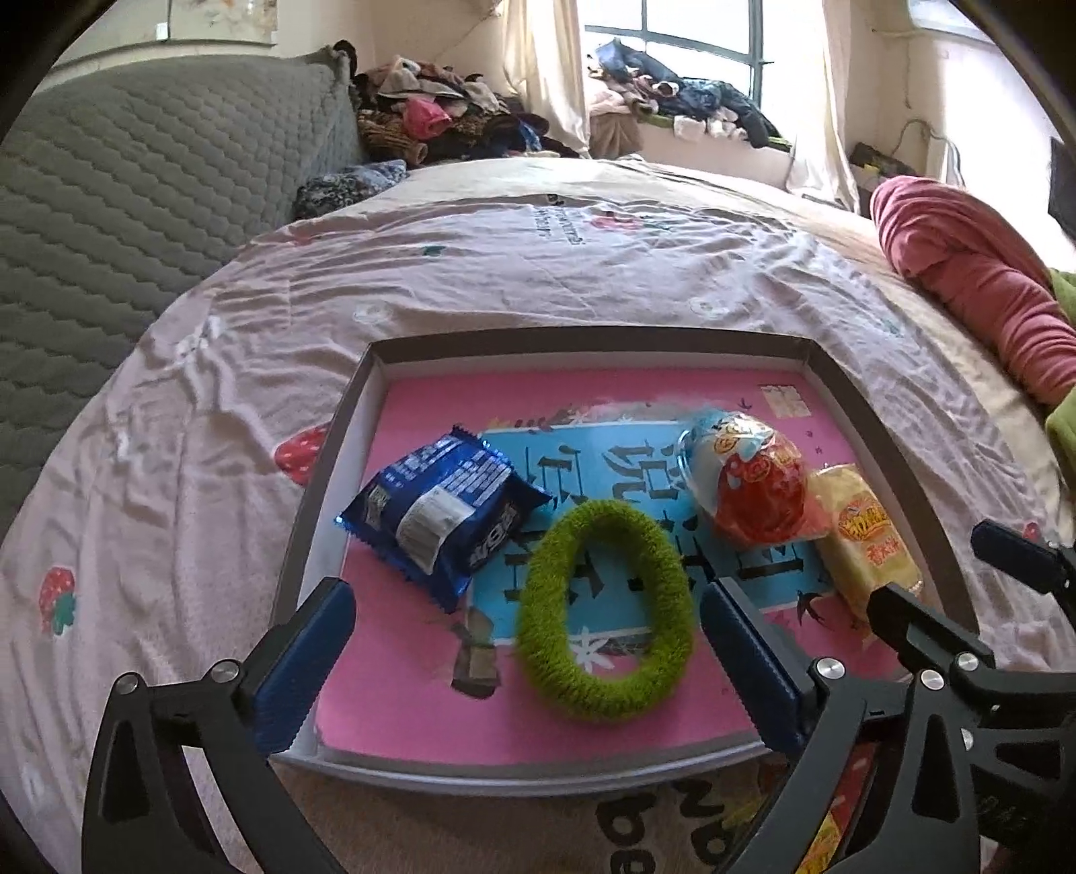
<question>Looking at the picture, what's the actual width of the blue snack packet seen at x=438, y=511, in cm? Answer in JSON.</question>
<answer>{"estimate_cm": 5.9}</answer>
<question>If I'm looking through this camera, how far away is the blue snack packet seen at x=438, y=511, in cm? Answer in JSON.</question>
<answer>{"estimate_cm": 15.8}</answer>
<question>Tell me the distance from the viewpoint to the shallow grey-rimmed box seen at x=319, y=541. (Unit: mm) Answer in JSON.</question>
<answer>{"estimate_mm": 162}</answer>
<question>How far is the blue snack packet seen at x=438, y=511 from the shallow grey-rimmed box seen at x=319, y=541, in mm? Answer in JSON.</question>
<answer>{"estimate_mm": 58}</answer>
